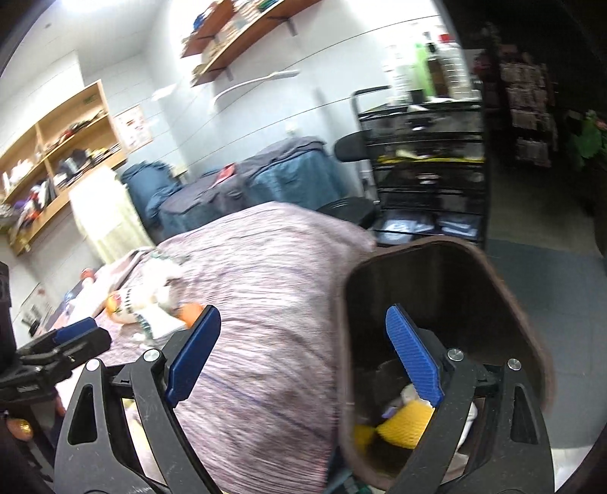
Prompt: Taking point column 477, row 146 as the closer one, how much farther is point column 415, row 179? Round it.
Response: In this image, point column 415, row 179 is behind point column 477, row 146 by roughly 17 cm.

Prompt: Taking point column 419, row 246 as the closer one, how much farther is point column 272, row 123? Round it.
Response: In this image, point column 272, row 123 is behind point column 419, row 246 by roughly 109 cm.

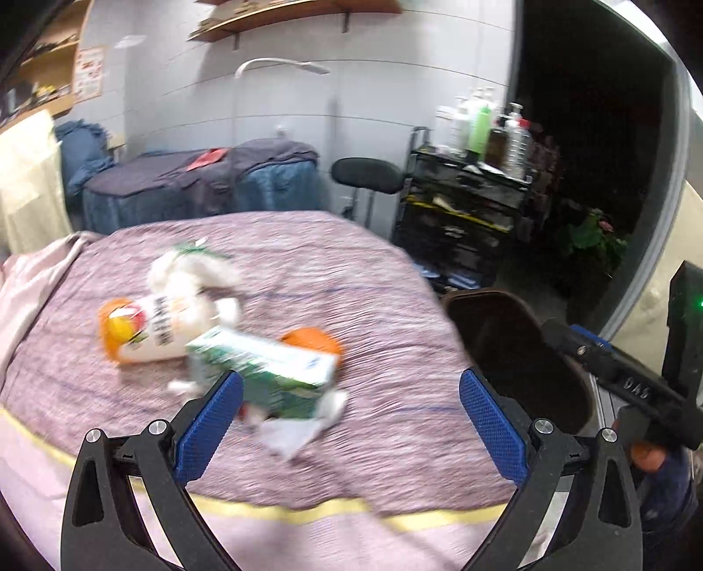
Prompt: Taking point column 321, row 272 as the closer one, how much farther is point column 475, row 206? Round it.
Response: In this image, point column 475, row 206 is behind point column 321, row 272 by roughly 34 cm.

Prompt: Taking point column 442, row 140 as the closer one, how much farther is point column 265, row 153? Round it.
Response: In this image, point column 265, row 153 is behind point column 442, row 140 by roughly 13 cm.

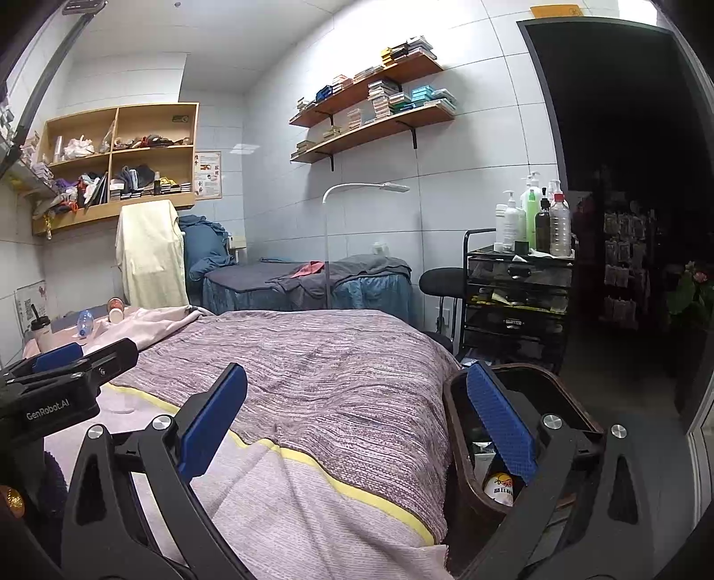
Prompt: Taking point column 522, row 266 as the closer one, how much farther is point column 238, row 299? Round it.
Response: In this image, point column 238, row 299 is behind point column 522, row 266 by roughly 83 cm.

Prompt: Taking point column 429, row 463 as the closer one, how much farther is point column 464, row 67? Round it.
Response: In this image, point column 464, row 67 is behind point column 429, row 463 by roughly 76 cm.

